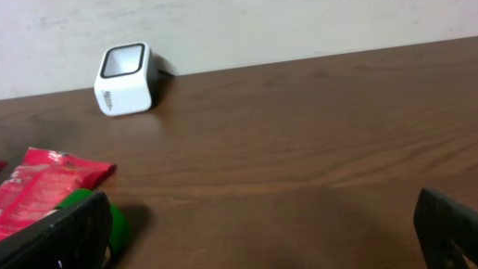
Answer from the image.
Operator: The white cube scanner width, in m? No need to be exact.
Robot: 0.10
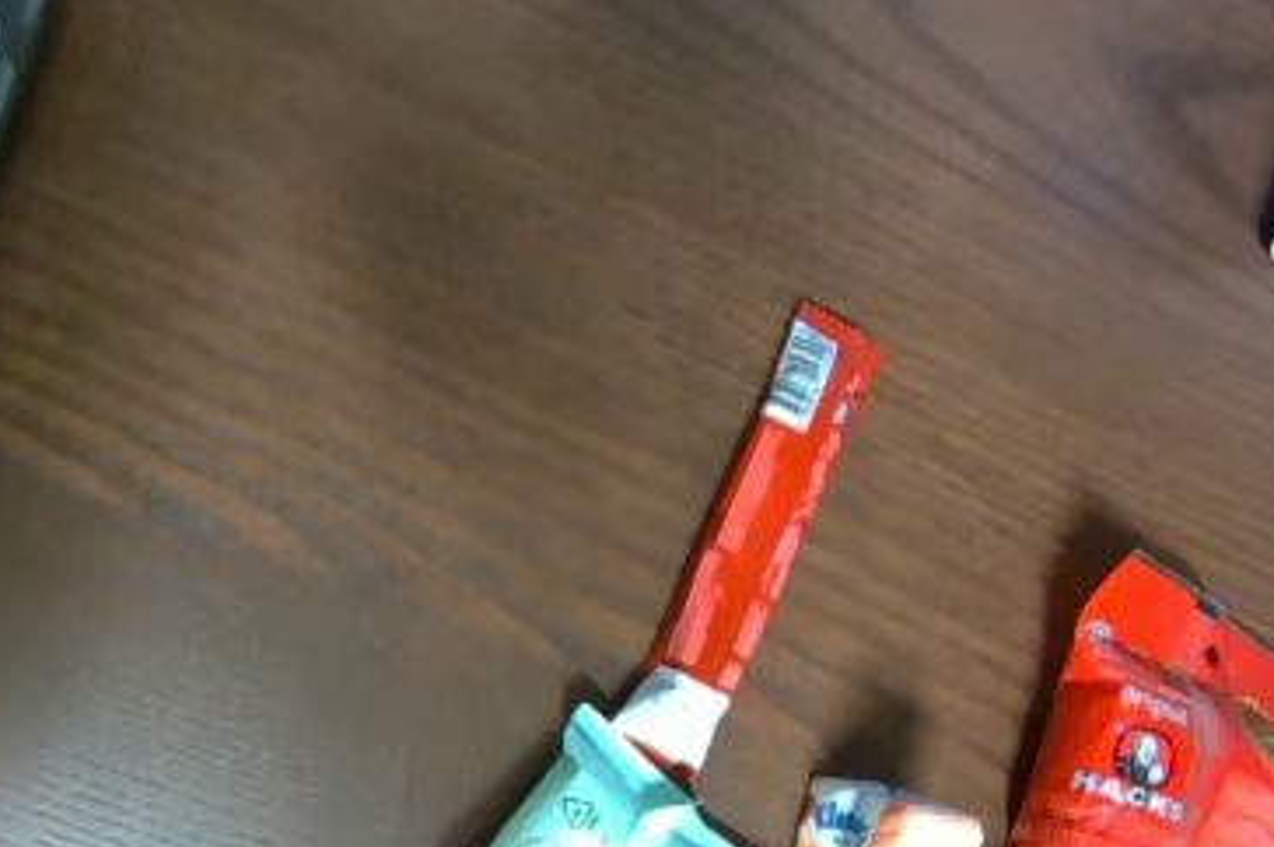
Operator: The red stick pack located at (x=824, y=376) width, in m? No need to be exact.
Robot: 0.03
